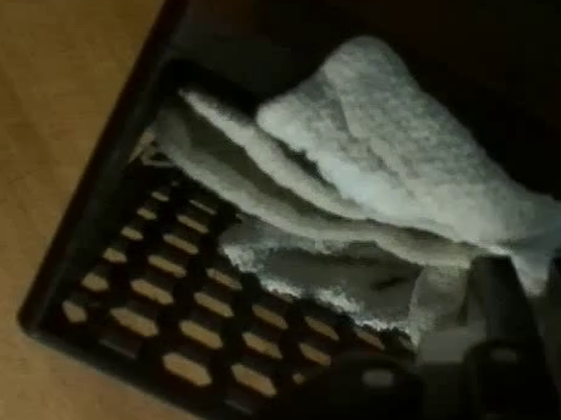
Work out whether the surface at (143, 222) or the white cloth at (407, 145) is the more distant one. The surface at (143, 222) is further.
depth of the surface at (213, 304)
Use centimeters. I'd say 24.0 cm.
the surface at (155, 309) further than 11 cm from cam Yes
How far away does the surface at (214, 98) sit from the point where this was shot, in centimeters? Estimated at 18.3 cm.
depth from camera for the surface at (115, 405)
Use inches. The surface at (115, 405) sits about 13.7 in away.
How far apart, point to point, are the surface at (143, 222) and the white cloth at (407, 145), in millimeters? My estimate is 117 mm.
